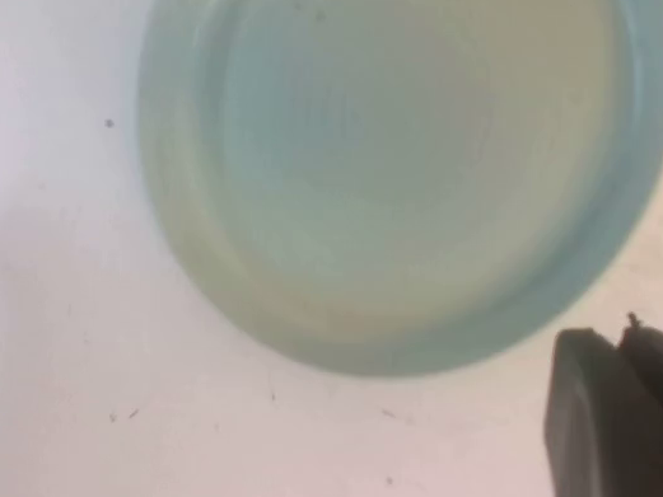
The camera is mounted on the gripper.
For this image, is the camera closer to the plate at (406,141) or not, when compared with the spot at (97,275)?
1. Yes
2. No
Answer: 1
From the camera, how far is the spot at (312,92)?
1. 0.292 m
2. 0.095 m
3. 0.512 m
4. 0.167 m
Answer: 1
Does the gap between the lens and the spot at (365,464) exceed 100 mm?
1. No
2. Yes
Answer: 2
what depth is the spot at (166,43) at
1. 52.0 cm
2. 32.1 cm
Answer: 2
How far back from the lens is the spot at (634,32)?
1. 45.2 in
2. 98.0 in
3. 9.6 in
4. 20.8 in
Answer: 3
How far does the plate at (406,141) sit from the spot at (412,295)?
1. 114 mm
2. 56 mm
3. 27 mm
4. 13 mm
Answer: 2
